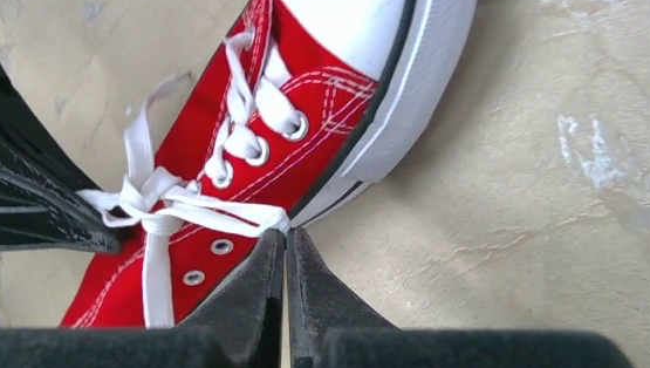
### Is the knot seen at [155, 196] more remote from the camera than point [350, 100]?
yes

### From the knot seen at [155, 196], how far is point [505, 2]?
Just about 14 cm.

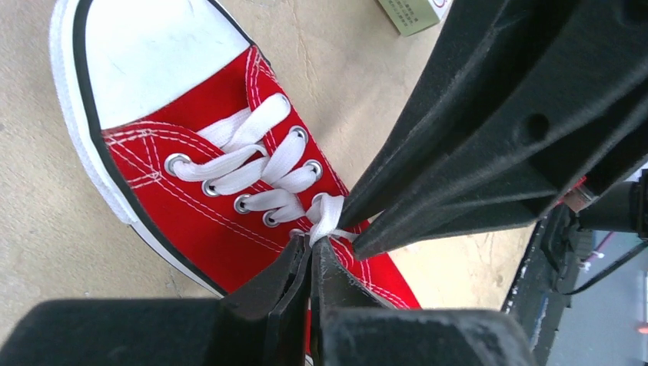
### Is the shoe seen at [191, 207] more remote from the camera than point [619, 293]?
no

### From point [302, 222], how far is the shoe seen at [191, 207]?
Just about 5 cm.

